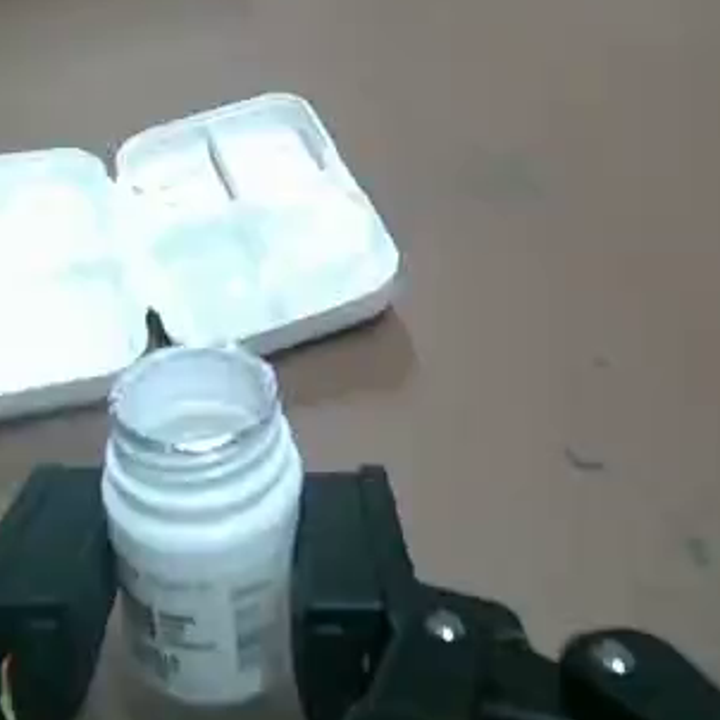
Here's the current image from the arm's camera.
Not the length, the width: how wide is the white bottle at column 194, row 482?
~2.7 centimetres.

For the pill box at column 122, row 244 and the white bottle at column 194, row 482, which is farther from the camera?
The pill box.

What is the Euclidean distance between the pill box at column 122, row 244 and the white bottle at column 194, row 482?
~18.6 centimetres.

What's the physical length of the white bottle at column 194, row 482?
~5.5 centimetres.

